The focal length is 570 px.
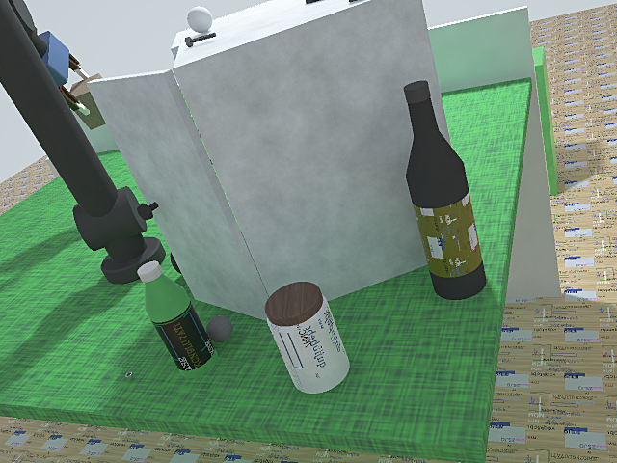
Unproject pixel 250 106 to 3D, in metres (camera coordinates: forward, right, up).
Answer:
(0.736, -0.075, 0.161)

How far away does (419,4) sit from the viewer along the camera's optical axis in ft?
2.338

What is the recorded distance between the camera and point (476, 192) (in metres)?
1.031

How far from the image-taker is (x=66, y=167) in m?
1.033

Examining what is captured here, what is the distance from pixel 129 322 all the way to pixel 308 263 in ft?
1.226

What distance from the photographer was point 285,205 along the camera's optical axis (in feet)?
2.638

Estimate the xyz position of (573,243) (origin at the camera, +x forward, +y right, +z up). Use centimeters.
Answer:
(199.3, 94.2, -4.3)

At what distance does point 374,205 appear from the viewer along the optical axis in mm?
826

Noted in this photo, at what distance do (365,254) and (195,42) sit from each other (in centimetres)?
40.5

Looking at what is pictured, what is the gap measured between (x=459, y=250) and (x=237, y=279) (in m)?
0.334

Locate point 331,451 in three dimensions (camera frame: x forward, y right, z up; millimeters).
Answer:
(1553, 62, -601)

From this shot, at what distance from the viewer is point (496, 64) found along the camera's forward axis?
1.468m

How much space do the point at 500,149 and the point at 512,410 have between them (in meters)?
0.732

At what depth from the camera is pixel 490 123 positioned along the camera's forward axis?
127.7 centimetres

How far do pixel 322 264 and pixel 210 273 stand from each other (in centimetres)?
18.8

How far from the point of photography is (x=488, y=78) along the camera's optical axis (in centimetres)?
149.5

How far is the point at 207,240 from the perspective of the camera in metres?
0.861

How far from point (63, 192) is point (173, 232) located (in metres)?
1.087
